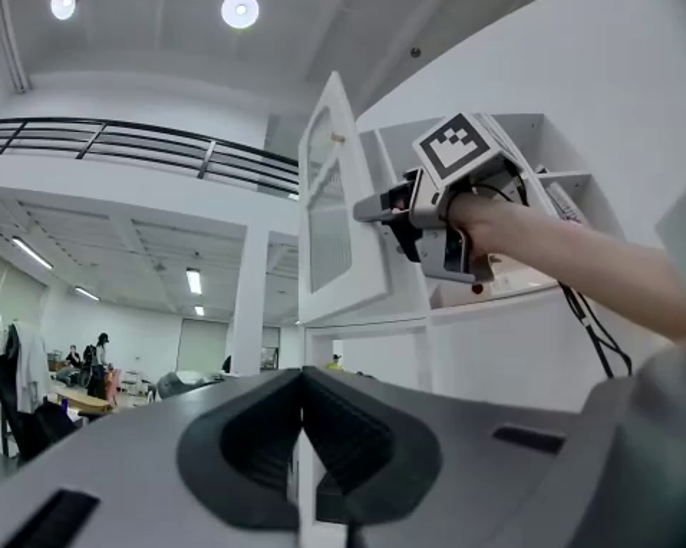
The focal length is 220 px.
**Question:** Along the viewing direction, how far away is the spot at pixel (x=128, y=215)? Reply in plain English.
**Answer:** From the viewpoint of this photo, the spot at pixel (x=128, y=215) is 4.9 ft away.

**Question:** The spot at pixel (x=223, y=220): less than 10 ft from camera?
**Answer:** yes

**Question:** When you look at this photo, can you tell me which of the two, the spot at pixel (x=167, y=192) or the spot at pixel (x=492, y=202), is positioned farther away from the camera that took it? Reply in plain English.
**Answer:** Comparing the spot at pixel (x=492, y=202) and the spot at pixel (x=167, y=192), the more distant object is the spot at pixel (x=167, y=192).

